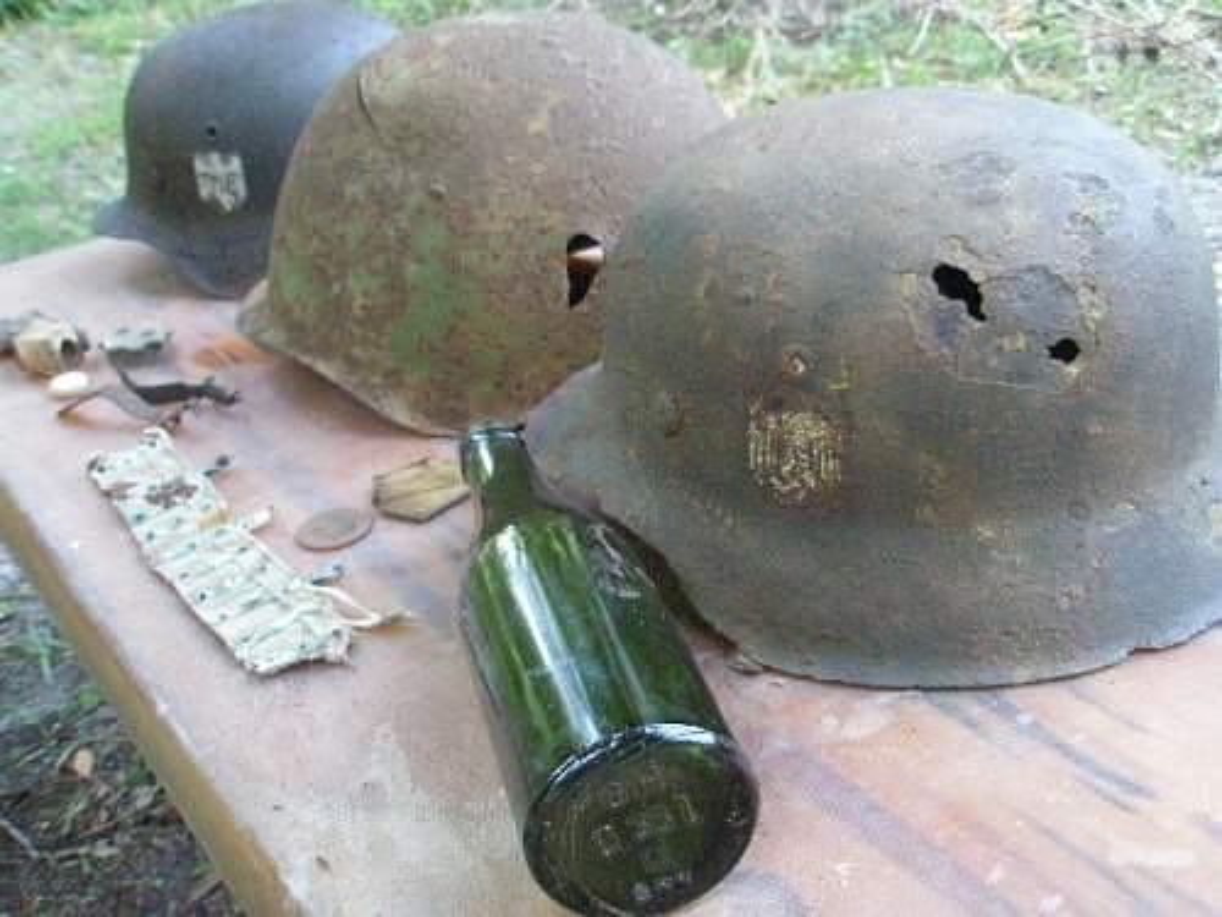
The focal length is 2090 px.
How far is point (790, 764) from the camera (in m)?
0.712
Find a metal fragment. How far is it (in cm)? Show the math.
Pixel: (179, 390)
Edges: (120, 380), (240, 397)
Apparent span = √((240 - 120)² + (397 - 380)²) = 121 px
Real span ≈ 5.5 cm
Depth = focal length × real span / apparent span = 2090 × 5.5 / 121 = 95.0 cm
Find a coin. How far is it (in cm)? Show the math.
Pixel: (333, 529)
Edges: (294, 539), (372, 517)
Apparent span = √((372 - 294)² + (539 - 517)²) = 81 px
Real span ≈ 3.3 cm
Depth = focal length × real span / apparent span = 2090 × 3.3 / 81 = 85.1 cm
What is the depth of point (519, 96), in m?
0.876
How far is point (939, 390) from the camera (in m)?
0.706
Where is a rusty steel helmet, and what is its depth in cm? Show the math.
Pixel: (470, 209)
Edges: (318, 370), (631, 33)
Apparent span = √((631 - 318)² + (370 - 33)²) = 460 px
Real span ≈ 19.5 cm
Depth = focal length × real span / apparent span = 2090 × 19.5 / 460 = 88.6 cm
